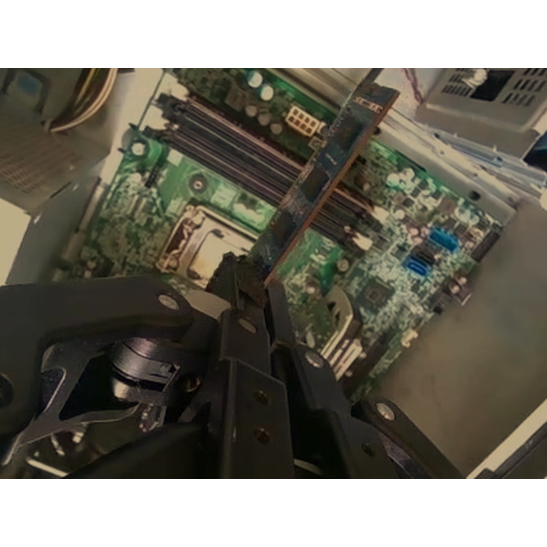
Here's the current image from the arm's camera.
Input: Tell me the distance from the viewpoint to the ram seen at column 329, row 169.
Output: roughly 160 millimetres
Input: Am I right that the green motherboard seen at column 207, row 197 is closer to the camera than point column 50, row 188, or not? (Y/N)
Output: N
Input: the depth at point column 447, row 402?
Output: roughly 339 millimetres
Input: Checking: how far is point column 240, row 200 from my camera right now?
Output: roughly 351 millimetres
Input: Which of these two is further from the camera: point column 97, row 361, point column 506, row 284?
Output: point column 506, row 284
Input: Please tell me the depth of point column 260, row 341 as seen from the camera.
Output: roughly 120 millimetres
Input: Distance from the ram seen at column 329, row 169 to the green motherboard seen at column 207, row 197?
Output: roughly 200 millimetres
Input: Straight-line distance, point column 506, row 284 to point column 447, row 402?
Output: roughly 84 millimetres
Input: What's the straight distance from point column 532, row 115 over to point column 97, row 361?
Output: roughly 205 millimetres
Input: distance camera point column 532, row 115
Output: roughly 227 millimetres
